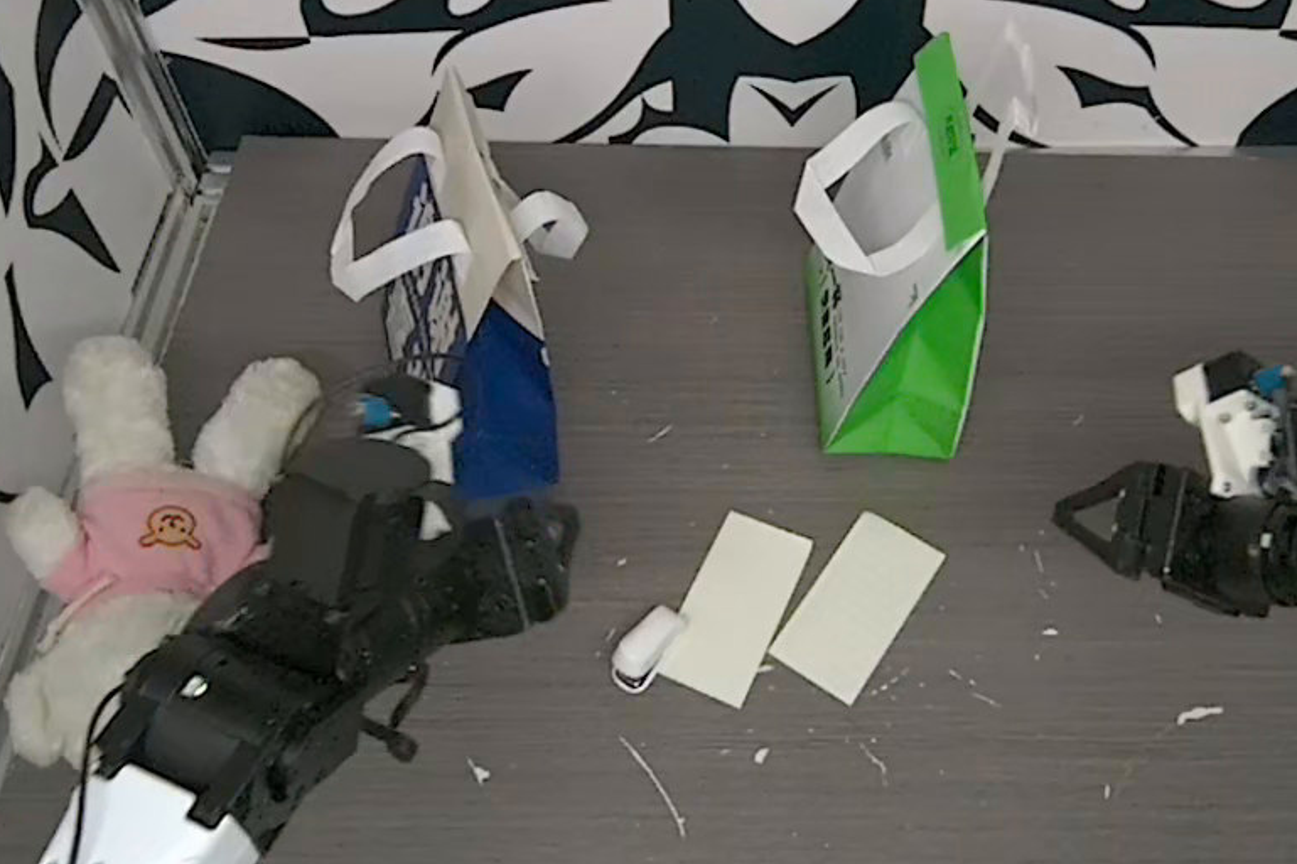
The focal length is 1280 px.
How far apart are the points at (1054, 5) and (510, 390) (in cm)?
60.0
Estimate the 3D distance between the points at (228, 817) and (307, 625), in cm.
8.7
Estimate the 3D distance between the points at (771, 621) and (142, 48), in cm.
75.4
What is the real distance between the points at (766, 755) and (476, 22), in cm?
67.7
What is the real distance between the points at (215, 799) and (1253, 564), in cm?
52.0
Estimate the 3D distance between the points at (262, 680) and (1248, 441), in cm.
54.7
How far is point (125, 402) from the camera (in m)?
0.93
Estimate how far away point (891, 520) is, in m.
0.98
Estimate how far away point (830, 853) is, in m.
0.83
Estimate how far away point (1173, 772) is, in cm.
87.4
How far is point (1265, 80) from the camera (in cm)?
121.0
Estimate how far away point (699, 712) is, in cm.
89.6
